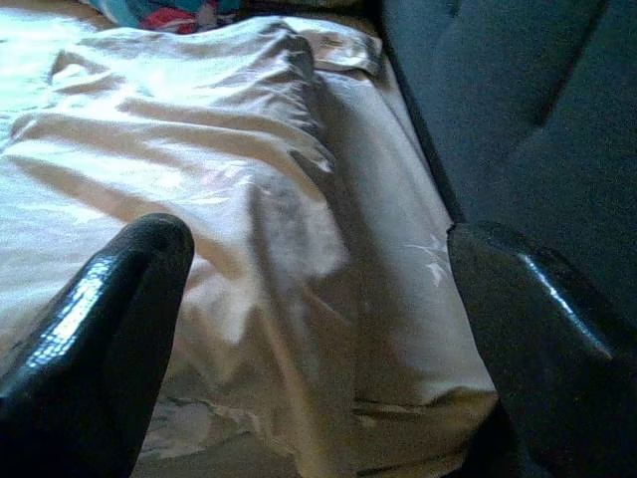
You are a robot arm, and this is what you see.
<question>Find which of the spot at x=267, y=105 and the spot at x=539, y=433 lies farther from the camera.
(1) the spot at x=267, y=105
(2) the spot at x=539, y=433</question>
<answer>(1)</answer>
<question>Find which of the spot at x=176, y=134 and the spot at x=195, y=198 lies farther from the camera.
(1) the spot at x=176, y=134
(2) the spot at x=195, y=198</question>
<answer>(1)</answer>
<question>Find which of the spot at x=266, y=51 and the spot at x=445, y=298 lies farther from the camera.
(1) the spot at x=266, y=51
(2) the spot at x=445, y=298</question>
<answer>(1)</answer>
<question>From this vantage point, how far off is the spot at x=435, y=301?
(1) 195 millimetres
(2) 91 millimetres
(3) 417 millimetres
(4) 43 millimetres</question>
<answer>(3)</answer>
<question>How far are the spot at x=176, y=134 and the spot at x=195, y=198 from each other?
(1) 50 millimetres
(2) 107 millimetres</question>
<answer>(2)</answer>
